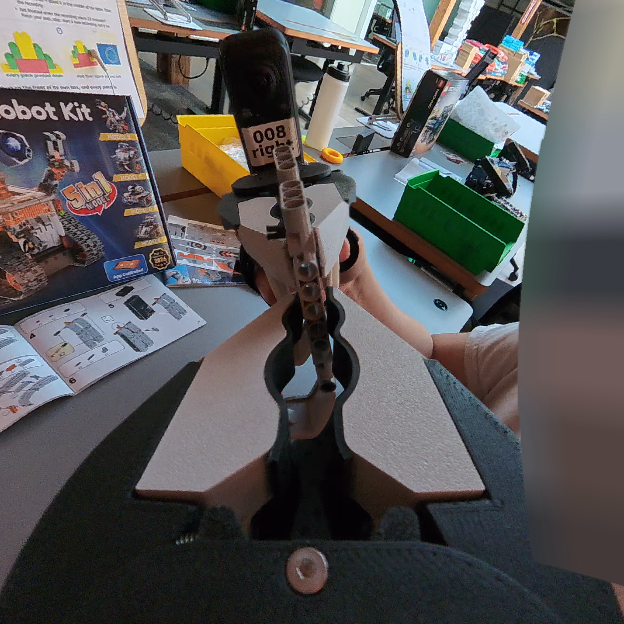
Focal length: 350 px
Compute the depth of the spot at (364, 109) in camera coordinates. Answer in a sentence.
Answer:
The spot at (364, 109) is at a depth of 15.1 ft.
Depth check: is the spot at (67, 240) in front of the spot at (174, 52) from the camera's point of view?
Answer:
yes
Judging by depth only, is the spot at (354, 412) nearer to the viewer than the spot at (181, 10)?
Answer:
yes
What distance is there between the spot at (203, 174) and the spot at (67, 240)? Answer in a sentence.
Answer:
Between the spot at (203, 174) and the spot at (67, 240), the distance is 1.3 ft.
I need to know which is nearer the camera, the spot at (203, 174) or the spot at (392, 24). Answer in a sentence.
Answer:
In this photo, of the spot at (203, 174) and the spot at (392, 24), the one closer to the camera is the spot at (203, 174).
